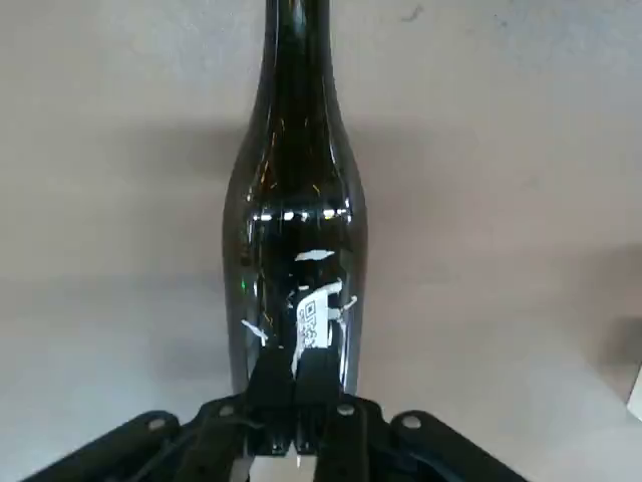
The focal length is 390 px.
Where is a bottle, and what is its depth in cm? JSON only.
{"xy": [295, 223], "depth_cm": 19.8}
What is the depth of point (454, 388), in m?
0.355
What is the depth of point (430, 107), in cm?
25.3
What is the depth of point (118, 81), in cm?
22.1
